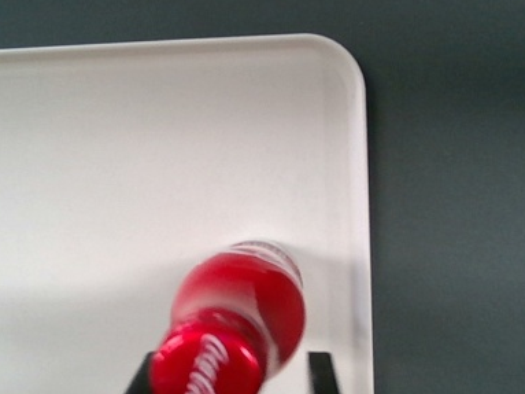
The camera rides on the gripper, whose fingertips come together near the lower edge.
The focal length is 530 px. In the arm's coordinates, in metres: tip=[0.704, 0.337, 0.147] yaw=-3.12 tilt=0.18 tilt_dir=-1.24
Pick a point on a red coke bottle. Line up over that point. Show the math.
Red coke bottle: at (239, 306)
Going straight down, the gripper lands at: (232, 380)
Gap right in the picture ≈ 0.005 m
Gap up in the picture ≈ 0.024 m
Picture right, in the arm's axes = (cos(yaw), sin(yaw)) = (cos(-3.12), sin(-3.12)) = (-1.000, -0.022)
Picture up, in the arm's axes = (-sin(yaw), cos(yaw)) = (0.022, -1.000)
Move = gap right × picture right + gap up × picture up = 0.005 × (-1.000, -0.022) + 0.024 × (0.022, -1.000) = (-0.004, -0.024) m
Goal = tip + move = (0.704, 0.337) + (-0.004, -0.024) = (0.700, 0.313) m
Length of the move = √((-0.004)² + (-0.024)²) = 0.024 m
Lined up already (within 0.02 m)? 0.024 ≥ 0.02, so no
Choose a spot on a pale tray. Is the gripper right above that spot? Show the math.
Pale tray: at (26, 210)
Going straight down, the gripper lands at: (232, 380)
Gap right in the picture ≈ -0.143 m
Gap up in the picture ≈ 0.055 m
Picture right, in the arm's axes = (cos(yaw), sin(yaw)) = (cos(-3.12), sin(-3.12)) = (-1.000, -0.022)
Picture up, in the arm's axes = (-sin(yaw), cos(yaw)) = (0.022, -1.000)
Move = gap right × picture right + gap up × picture up = -0.143 × (-1.000, -0.022) + 0.055 × (0.022, -1.000) = (0.144, -0.052) m
Goal = tip + move = (0.704, 0.337) + (0.144, -0.052) = (0.848, 0.285) m
Length of the move = √(0.144² + (-0.052)²) = 0.153 m
Lined up (within 0.02 m)? 0.153 ≥ 0.02, so no
